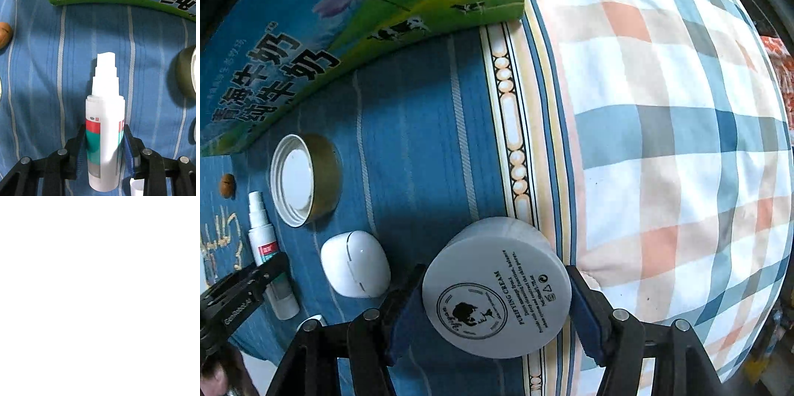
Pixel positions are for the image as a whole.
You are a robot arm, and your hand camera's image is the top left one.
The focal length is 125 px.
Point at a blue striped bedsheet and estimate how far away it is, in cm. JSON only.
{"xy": [41, 79], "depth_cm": 11.2}
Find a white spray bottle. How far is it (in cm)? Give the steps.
Pixel: (105, 119)
Endpoints: (85, 122), (124, 122)
Size in the image = 124 - 85 = 39 px
Physical size: about 3.1 cm
Depth = focal length * physical size / size in the image = 125 * 3.1 / 39 = 9.9 cm
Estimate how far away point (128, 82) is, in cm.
11.2
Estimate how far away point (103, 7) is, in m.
0.104
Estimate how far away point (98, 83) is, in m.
0.094
